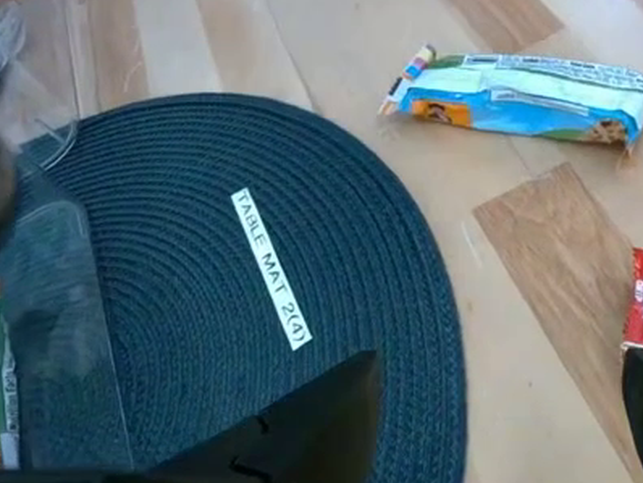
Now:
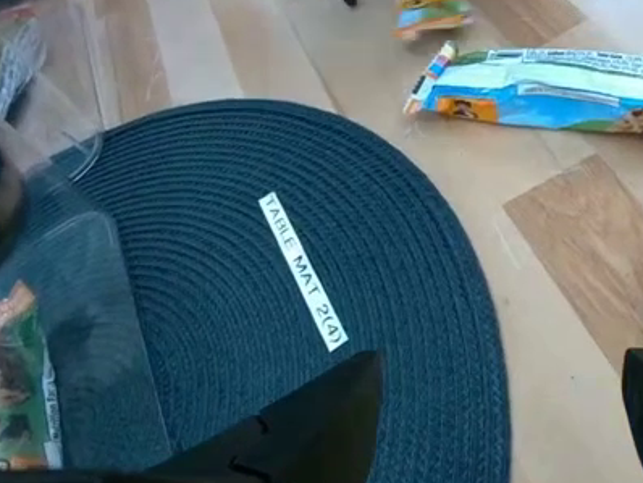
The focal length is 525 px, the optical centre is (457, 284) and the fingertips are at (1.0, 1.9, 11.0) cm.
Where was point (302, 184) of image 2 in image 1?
[275, 182]
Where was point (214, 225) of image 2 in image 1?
[185, 219]
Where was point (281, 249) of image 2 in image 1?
[251, 246]
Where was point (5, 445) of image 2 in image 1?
out of view
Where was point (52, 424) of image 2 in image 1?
[9, 414]
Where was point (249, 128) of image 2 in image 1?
[225, 123]
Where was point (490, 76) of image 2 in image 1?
[465, 81]
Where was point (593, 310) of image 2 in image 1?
[554, 318]
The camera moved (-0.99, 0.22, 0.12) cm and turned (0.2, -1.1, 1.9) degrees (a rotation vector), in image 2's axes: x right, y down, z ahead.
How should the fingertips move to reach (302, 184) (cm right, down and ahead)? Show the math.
Match in image 1: (275, 182)
Lens distortion: small
With the camera's turn undone = (275, 182) rotated by (-0.2, 1.1, -1.9) degrees = (283, 190)
Shift in x = 283 - 302 = -19 px
Pixels from centre = 283 - 457 = -174 px
Depth = (focal length * move right - pixels from centre * move ahead) / shift = (525 * (-0.99) - (-174) * 0.12) / (-19) = (-519.75 - (-20.88)) / (-19) = -498.87 / (-19) = 26.3 cm
Right of the camera = (x - centre x) * depth / focal length = (302 - 457) * 26.3 / 525 = -7.8 cm
Down from the camera = (y - centre y) * depth / focal length = (184 - 284) * 26.3 / 525 = -5.0 cm
Offset = (right, down, depth) - fingertips = (-7.8, -5.0, 26.3) - (1.0, 1.9, 11.0) = (-8.8, -6.9, 15.3) cm
Is that point where the fingertips would close? no
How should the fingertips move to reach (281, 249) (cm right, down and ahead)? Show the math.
Match in image 1: (251, 246)
Lens distortion: small
With the camera's turn undone = (251, 246) rotated by (-0.2, 1.1, -1.9) degrees = (261, 255)
Shift in x = 261 - 281 = -20 px
Pixels from centre = 261 - 457 = -196 px
Depth = (focal length * move right - pixels from centre * move ahead) / shift = (525 * (-0.99) - (-196) * 0.12) / (-20) = (-519.75 - (-23.52)) / (-20) = -496.23 / (-20) = 24.8 cm
Right of the camera = (x - centre x) * depth / focal length = (281 - 457) * 24.8 / 525 = -8.3 cm
Down from the camera = (y - centre y) * depth / focal length = (249 - 284) * 24.8 / 525 = -1.7 cm
Offset = (right, down, depth) - fingertips = (-8.3, -1.7, 24.8) - (1.0, 1.9, 11.0) = (-9.3, -3.6, 13.8) cm
Is that point where the fingertips would close? no
